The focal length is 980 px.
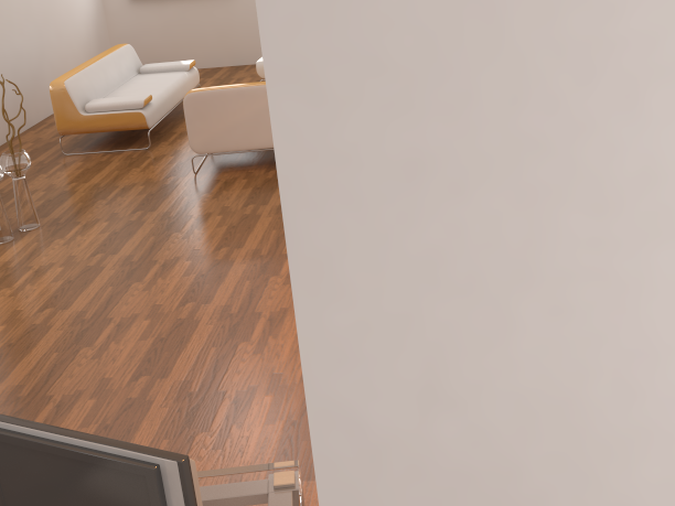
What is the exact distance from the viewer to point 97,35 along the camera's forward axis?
11.6 m

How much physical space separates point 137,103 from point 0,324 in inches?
139

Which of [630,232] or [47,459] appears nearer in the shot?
[630,232]

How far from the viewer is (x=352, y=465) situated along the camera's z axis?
3.43 ft

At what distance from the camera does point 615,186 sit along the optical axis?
0.90 metres

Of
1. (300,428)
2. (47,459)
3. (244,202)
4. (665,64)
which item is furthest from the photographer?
(244,202)

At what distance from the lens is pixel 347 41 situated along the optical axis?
0.88 metres

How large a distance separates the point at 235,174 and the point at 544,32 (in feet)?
21.8

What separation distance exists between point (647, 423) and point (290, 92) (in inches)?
19.0

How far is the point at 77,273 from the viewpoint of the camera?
19.0 ft

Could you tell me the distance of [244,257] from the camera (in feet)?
18.9

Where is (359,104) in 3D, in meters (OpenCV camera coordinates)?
(0.02, -0.14, 0.90)

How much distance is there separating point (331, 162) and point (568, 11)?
25 centimetres

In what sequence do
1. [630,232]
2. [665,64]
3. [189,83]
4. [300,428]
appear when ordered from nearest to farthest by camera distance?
[665,64] < [630,232] < [300,428] < [189,83]

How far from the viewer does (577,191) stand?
0.90 metres

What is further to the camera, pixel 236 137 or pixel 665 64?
pixel 236 137

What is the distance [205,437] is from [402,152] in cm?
320

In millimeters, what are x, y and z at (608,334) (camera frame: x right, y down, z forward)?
(262, 79, 953)

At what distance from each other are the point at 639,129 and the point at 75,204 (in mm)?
6622

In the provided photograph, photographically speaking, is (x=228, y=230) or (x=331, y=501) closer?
(x=331, y=501)

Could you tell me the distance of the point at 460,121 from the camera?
2.93 ft

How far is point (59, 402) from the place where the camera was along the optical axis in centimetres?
433

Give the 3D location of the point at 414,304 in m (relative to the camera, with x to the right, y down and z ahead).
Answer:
(0.08, 0.05, 0.97)
